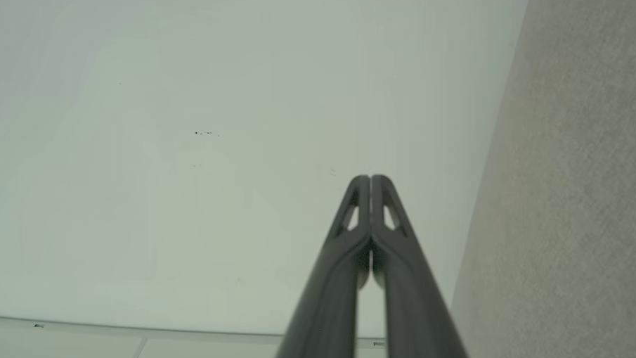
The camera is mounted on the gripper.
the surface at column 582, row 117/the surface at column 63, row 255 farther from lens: the surface at column 63, row 255
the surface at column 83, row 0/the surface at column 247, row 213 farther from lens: the surface at column 247, row 213
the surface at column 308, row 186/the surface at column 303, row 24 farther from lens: the surface at column 308, row 186
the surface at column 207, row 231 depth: 80.8 cm
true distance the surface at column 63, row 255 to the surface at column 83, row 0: 65.3 cm
